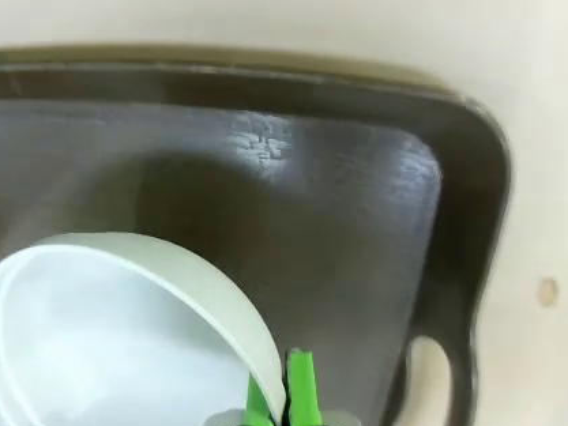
Hey, which is nearer the camera, the spot at <262, 422> or the spot at <207, 211>? Use a full sentence.
In this photo, of the spot at <262, 422> and the spot at <207, 211>, the one closer to the camera is the spot at <262, 422>.
I'd like the distance from the camera to the spot at <484, 90>. Report lengths in centimeters. Use a full sentence.
The camera is separated from the spot at <484, 90> by 17.2 cm.
Of the spot at <219, 46> and the spot at <527, 370>, which sits deeper in the scene? Use a full sentence.
Between the spot at <219, 46> and the spot at <527, 370>, the more distant from the lens is the spot at <527, 370>.
Give me the range from the camera to the spot at <458, 244>. Report lengths in centimeters. Use a full sentence.
The spot at <458, 244> has a depth from the camera of 18.0 cm.
Looking at this photo, what's the depth of the spot at <320, 238>, in centimeters? Use a full sentence.
The spot at <320, 238> appears at a camera distance of 19.6 cm.
